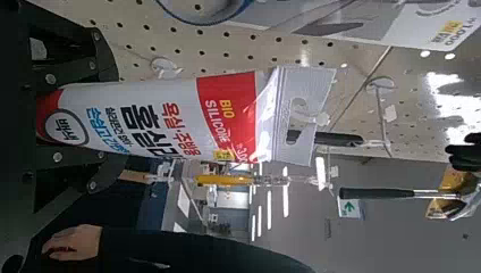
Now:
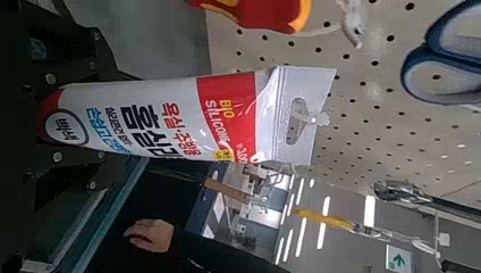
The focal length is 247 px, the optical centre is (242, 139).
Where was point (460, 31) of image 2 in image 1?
out of view
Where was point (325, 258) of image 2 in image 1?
[292, 223]
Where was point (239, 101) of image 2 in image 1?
moved
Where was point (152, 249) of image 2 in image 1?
[78, 258]
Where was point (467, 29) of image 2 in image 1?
out of view
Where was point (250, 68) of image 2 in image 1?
hidden
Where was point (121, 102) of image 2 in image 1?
moved
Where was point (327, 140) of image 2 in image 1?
hidden
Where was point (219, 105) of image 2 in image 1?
moved
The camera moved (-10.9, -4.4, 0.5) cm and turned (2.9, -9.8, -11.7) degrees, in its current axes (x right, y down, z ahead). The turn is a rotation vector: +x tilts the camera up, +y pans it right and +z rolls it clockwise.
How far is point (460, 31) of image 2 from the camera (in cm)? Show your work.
In image 1: out of view, so can't triangulate
Depth ~ 20.0 cm
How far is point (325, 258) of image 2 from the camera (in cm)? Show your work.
In image 1: (292, 223)
Lens distortion: small
Corrected for the turn = (292, 223) rotated by (-2.9, 9.8, 11.7) degrees = (318, 255)
Disparity in x = 318 - 325 = -7 px, too small to triangulate
Depth ~ 329.0 cm
